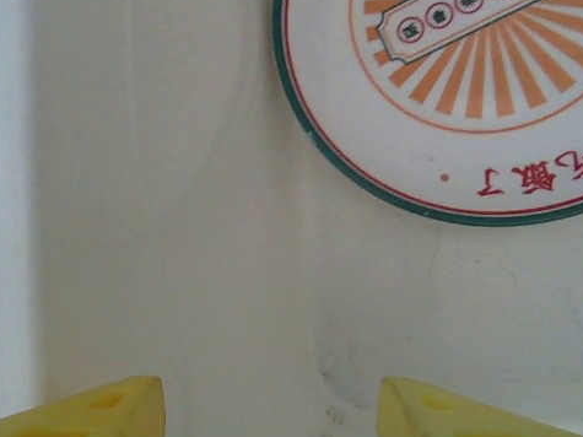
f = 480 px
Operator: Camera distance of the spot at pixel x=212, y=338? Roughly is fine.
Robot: From the lens, the spot at pixel x=212, y=338 is about 26cm away.
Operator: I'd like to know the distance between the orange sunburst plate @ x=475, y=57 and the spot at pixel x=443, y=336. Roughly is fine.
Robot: In the real scene, the orange sunburst plate @ x=475, y=57 and the spot at pixel x=443, y=336 are separated by 13cm, point to point.
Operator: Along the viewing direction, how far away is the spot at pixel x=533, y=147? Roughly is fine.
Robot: The depth of the spot at pixel x=533, y=147 is 21cm.
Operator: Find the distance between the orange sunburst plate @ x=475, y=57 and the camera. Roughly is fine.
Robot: The orange sunburst plate @ x=475, y=57 is at a depth of 22cm.
